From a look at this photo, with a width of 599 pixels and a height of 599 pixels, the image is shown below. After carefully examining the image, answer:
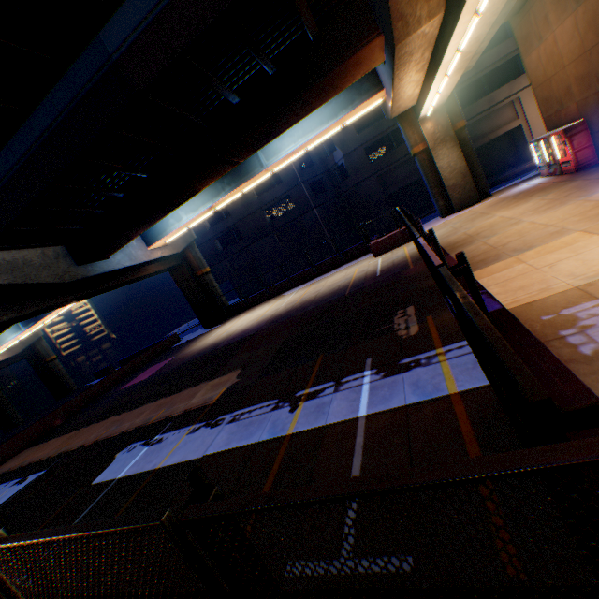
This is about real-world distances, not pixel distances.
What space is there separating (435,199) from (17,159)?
21.3 meters

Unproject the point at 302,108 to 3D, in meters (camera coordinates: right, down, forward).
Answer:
(0.13, -7.60, 11.90)

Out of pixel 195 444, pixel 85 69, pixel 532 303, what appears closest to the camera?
pixel 532 303

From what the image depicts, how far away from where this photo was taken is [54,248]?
15719mm

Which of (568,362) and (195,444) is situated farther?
(195,444)

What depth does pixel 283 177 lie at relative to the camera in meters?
32.6

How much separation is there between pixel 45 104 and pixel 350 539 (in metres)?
14.4

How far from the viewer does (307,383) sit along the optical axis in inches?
287

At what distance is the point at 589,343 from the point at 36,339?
47719 millimetres

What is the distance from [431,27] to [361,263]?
39.5ft

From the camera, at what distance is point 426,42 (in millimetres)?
9727

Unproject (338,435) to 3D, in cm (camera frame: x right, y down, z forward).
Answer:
(64, 225, 494)

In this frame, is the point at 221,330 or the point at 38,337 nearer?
the point at 221,330

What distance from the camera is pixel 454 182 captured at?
18.8 meters

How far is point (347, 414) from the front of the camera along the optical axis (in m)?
5.36

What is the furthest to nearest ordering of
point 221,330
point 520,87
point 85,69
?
point 520,87 → point 221,330 → point 85,69

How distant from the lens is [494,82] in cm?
2595

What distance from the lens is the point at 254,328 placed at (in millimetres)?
17156

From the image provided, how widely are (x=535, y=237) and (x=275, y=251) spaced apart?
2872 cm

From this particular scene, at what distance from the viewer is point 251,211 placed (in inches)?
1369

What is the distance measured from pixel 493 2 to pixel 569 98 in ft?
28.6

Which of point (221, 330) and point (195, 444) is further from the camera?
point (221, 330)

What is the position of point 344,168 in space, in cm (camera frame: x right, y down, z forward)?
(472, -1369, 3117)
